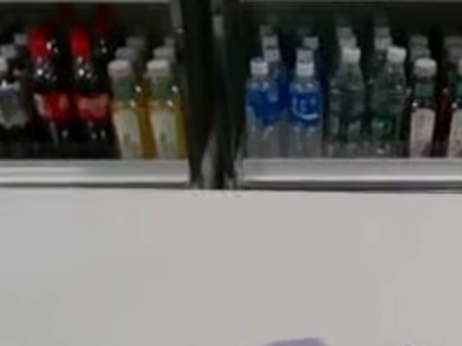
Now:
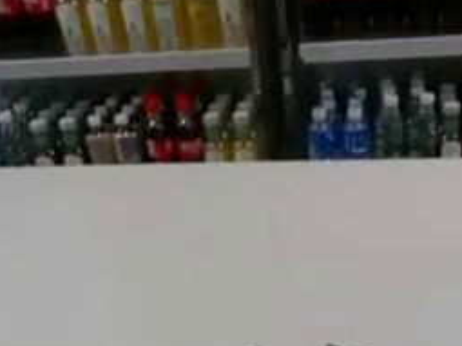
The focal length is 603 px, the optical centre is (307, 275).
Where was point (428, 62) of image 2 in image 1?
[392, 6]
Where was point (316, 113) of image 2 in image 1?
[255, 66]
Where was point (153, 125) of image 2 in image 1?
[41, 75]
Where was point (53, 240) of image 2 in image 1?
out of view
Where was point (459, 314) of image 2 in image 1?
out of view
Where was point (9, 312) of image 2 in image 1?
out of view
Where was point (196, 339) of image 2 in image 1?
out of view
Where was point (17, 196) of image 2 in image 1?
out of view
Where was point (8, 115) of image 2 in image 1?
out of view
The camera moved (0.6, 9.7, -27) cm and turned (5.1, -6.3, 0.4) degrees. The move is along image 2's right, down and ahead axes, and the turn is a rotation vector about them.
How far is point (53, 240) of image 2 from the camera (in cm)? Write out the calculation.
Same point in image 1: out of view, so can't triangulate
Depth by eye ~ 49.4 cm
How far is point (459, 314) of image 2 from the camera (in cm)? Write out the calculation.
Same point in image 1: out of view, so can't triangulate
Depth by eye ~ 38.0 cm
